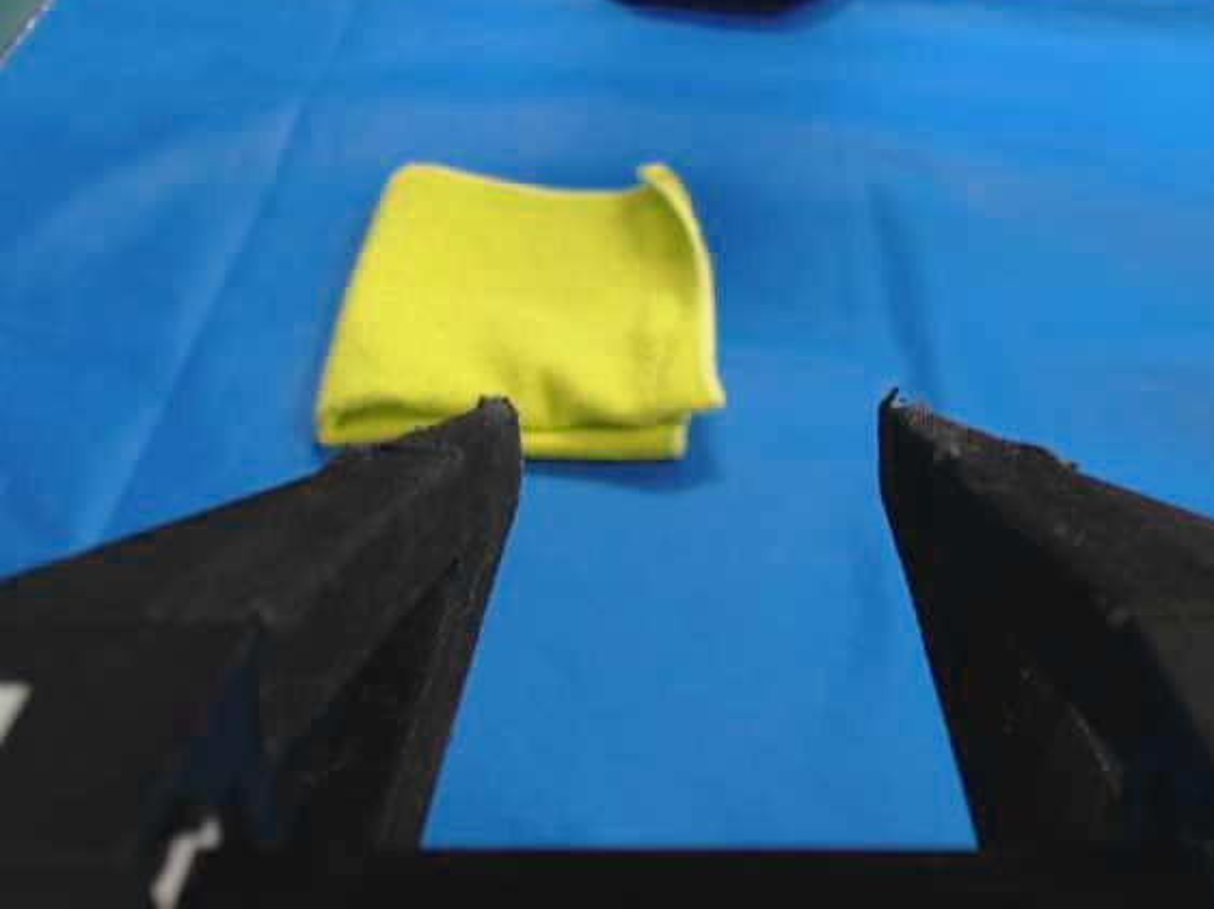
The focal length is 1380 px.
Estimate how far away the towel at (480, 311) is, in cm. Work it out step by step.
Physical size ~ 14.2 cm
Endpoints: (342, 311), (713, 311)
Size in pixels = 713 - 342 = 371 px
Distance = focal length * physical size / size in pixels = 1380 * 14.2 / 371 = 52.8 cm
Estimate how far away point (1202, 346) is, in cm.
57.0
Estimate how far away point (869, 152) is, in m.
0.675
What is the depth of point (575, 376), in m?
0.499
